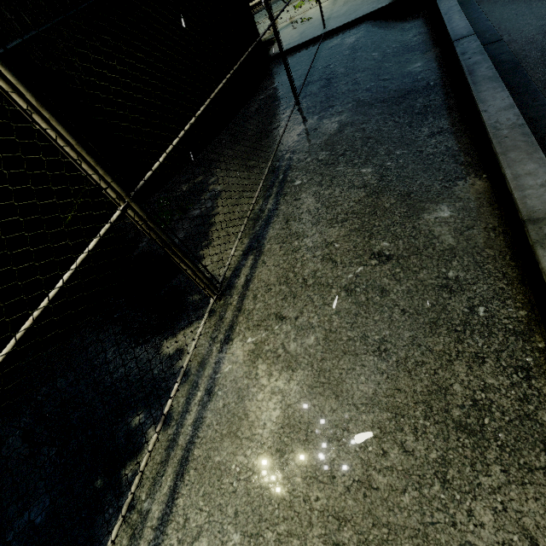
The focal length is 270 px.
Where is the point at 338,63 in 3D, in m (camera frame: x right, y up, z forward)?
(1.61, 5.18, 6.75)

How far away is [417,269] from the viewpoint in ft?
8.89

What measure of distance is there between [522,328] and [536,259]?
1.79ft

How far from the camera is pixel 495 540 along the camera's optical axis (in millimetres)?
1589

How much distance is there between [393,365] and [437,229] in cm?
160

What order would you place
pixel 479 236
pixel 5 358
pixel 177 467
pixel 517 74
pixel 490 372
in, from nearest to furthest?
pixel 5 358 < pixel 490 372 < pixel 177 467 < pixel 479 236 < pixel 517 74

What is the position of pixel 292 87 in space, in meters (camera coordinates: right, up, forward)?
(0.41, 3.93, 5.79)

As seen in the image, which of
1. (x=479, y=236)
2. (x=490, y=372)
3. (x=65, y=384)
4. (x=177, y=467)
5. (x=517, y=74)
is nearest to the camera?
(x=490, y=372)

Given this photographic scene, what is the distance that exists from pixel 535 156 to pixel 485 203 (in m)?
0.54

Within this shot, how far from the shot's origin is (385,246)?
2938mm

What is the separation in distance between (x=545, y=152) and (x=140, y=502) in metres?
5.04

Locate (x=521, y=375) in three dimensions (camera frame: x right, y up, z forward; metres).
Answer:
(1.78, -0.74, 1.96)

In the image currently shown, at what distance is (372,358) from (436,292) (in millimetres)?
910

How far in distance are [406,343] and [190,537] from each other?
2189mm

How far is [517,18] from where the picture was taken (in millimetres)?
4898

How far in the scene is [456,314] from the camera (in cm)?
238

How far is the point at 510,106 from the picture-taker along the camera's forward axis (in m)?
3.13

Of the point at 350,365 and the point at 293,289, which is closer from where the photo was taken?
the point at 350,365

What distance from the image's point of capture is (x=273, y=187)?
440 centimetres

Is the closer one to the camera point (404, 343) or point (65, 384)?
point (404, 343)

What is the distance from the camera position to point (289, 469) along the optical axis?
198cm

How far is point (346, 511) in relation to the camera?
1771 mm
